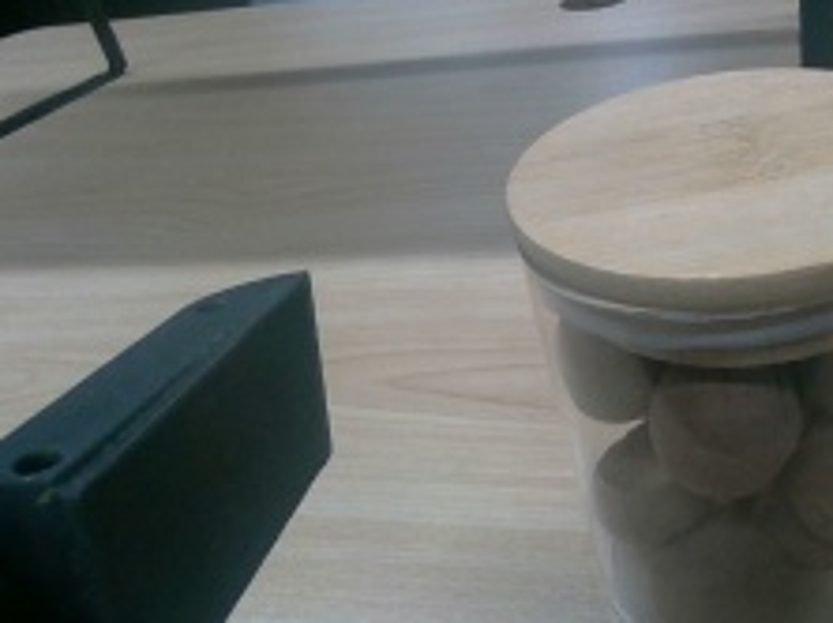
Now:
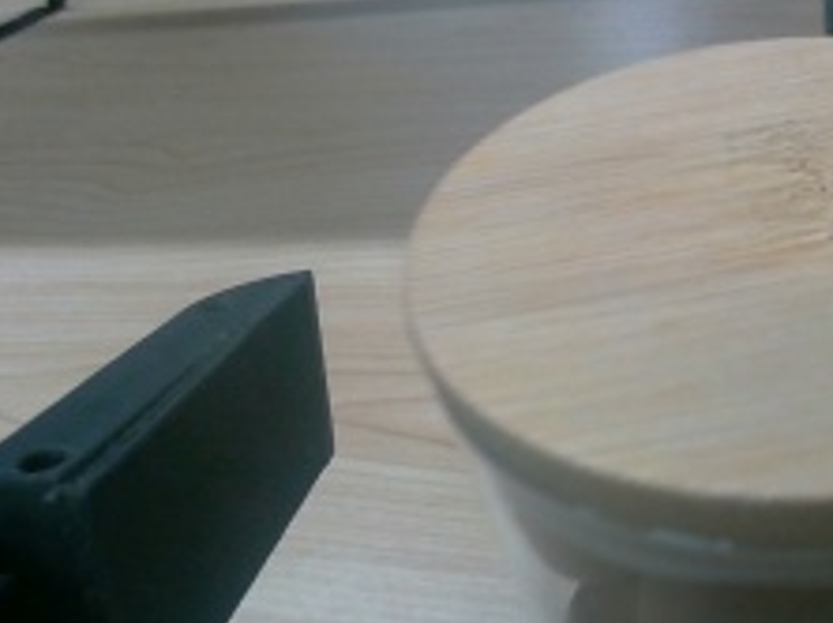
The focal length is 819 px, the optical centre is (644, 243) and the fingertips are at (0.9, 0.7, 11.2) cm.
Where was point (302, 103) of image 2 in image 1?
[348, 146]
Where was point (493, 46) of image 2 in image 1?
[514, 96]
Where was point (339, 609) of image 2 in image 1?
[414, 514]
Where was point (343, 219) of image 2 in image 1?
[394, 240]
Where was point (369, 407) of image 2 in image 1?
[430, 376]
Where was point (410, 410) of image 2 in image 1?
[464, 377]
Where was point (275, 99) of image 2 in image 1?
[325, 143]
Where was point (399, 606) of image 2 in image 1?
[461, 510]
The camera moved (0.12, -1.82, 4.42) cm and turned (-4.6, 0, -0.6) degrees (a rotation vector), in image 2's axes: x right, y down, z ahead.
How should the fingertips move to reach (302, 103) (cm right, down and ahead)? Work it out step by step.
Match in image 1: (348, 146)
Lens distortion: small
Without the rotation = (348, 146) rotated by (4.6, 0, 0.6) degrees = (346, 75)
Parallax in x = 346 − 302 = 44 px
Pixels from centre = 346 − 644 = -298 px
Depth = (focal length × move right − pixels from centre × move ahead) / parallax = (819 × 0.12 − (-298) × 4.42) / 44 = (98.28 − (-1317.16)) / 44 = 1415.44 / 44 = 32.2 cm
Right of the camera = (x − centre x) × depth / focal length = (302 − 644) × 32.2 / 819 = -13.4 cm
Down from the camera = (y − centre y) × depth / focal length = (103 − 243) × 32.2 / 819 = -5.5 cm
Offset = (right, down, depth) − fingertips = (-13.4, -5.5, 32.2) − (0.9, 0.7, 11.2) = (-14.3, -6.2, 21.0) cm
Would closing now pinch that exact spot? no
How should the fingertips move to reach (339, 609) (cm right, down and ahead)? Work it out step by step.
Match in image 1: (414, 514)
Lens distortion: small
Without the rotation = (414, 514) rotated by (4.6, 0, 0.6) degrees = (417, 440)
Parallax in y = 440 − 609 = -169 px
Pixels from centre = 440 − 243 = 197 px
Depth = (focal length × move down − pixels from centre × move ahead) / parallax = (819 × (-1.82) − 197 × 4.42) / (-169) = (-1490.58 − 870.74) / (-169) = -2361.32 / (-169) = 14.0 cm
Right of the camera = (x − centre x) × depth / focal length = (339 − 644) × 14.0 / 819 = -5.2 cm
Down from the camera = (y − centre y) × depth / focal length = (609 − 243) × 14.0 / 819 = 6.3 cm
Offset = (right, down, depth) − fingertips = (-5.2, 6.3, 14.0) − (0.9, 0.7, 11.2) = (-6.1, 5.6, 2.8) cm
Would closing now pinch that exact spot? no
